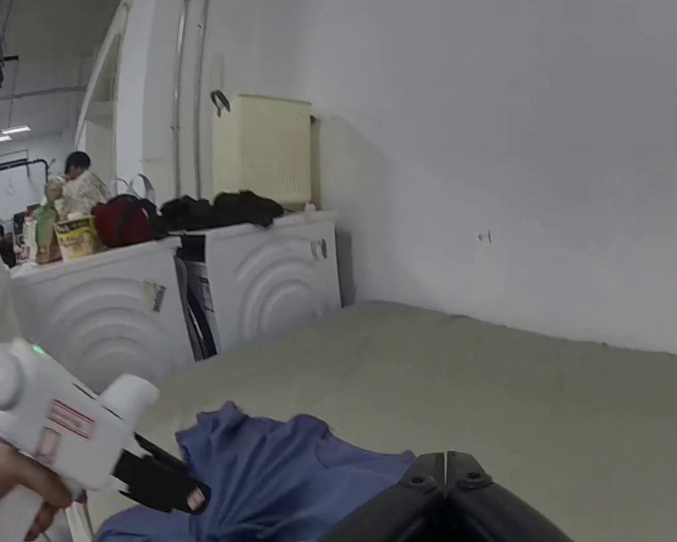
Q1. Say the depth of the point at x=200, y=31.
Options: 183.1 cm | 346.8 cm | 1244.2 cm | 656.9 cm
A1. 183.1 cm

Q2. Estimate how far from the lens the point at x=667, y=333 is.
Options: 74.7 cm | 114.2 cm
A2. 74.7 cm

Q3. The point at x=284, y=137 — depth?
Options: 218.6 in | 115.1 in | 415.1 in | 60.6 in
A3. 60.6 in

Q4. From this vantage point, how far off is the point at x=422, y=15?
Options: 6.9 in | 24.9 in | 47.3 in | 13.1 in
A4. 47.3 in

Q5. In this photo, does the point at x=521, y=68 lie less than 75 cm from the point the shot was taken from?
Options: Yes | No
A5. No

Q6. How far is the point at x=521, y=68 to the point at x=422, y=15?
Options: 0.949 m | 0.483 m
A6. 0.483 m

